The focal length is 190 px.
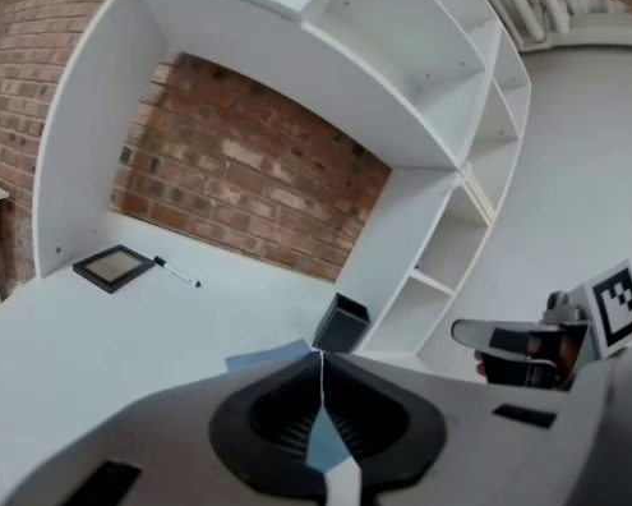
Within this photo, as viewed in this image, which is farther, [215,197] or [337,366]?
[215,197]

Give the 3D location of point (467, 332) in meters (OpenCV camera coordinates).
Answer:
(0.148, 0.077, 0.150)

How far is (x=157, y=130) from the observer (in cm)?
38.3

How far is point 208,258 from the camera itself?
47.0cm

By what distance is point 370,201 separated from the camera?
0.664 meters

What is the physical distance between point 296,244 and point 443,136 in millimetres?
525

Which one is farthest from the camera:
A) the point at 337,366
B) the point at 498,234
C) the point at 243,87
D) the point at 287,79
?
the point at 498,234

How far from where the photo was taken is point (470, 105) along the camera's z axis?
1.071 ft

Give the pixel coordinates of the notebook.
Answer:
(264,357)

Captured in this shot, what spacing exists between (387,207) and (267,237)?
0.372m

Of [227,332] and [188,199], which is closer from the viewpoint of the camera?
[227,332]

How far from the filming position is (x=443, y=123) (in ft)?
1.289

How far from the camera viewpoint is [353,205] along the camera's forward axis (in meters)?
0.647

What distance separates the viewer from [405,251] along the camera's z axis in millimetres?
430

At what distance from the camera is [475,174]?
0.548 metres

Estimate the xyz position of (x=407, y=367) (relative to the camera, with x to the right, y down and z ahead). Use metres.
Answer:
(0.275, 0.343, 0.492)

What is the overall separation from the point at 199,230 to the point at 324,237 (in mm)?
396

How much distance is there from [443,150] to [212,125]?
56.1cm
